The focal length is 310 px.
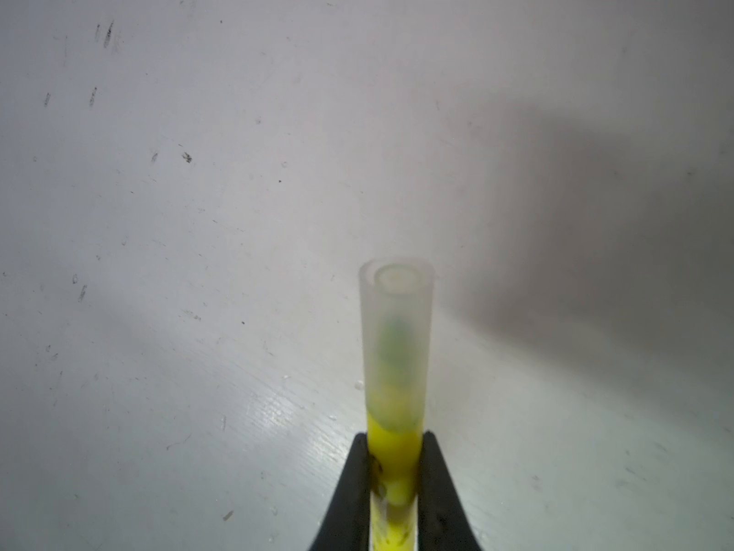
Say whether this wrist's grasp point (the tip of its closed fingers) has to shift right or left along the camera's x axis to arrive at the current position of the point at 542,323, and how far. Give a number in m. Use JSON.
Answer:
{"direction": "right", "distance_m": 0.071}

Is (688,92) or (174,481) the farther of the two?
(174,481)

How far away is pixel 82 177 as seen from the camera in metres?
0.21

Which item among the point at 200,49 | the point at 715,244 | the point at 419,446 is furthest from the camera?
the point at 200,49

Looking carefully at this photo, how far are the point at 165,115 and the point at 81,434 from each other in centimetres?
19.3

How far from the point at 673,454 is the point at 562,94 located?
151mm

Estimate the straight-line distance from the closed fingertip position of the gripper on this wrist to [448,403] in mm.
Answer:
60

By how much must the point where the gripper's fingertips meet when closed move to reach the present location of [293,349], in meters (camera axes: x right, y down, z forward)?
(-0.046, -0.013, 0.074)

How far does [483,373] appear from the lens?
0.460ft

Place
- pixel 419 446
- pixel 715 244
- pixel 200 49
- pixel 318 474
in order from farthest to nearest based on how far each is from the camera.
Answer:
1. pixel 200 49
2. pixel 318 474
3. pixel 715 244
4. pixel 419 446

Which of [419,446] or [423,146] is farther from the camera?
[423,146]

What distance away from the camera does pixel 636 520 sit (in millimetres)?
122

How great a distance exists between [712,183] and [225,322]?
0.24 meters

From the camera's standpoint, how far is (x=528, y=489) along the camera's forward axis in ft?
0.44

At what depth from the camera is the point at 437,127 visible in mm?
146

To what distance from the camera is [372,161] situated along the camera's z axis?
155 millimetres

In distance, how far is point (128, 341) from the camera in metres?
0.20

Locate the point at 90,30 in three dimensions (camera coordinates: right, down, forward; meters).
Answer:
(-0.175, -0.147, 0.213)

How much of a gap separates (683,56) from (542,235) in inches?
3.47

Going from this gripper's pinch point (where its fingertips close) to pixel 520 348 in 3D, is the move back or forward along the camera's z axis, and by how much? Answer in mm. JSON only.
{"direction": "forward", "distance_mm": 40}

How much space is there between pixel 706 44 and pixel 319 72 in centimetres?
17.2

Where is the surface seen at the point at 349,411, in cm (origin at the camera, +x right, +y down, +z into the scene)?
(-0.8, 6.5, 16.0)

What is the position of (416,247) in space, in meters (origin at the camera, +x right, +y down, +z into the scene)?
(0.025, -0.013, 0.149)

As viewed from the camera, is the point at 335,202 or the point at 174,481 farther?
the point at 174,481

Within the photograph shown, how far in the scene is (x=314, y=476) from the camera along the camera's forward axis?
0.17 metres

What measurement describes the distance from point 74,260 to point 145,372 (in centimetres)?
8.6

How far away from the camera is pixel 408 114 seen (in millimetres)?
150
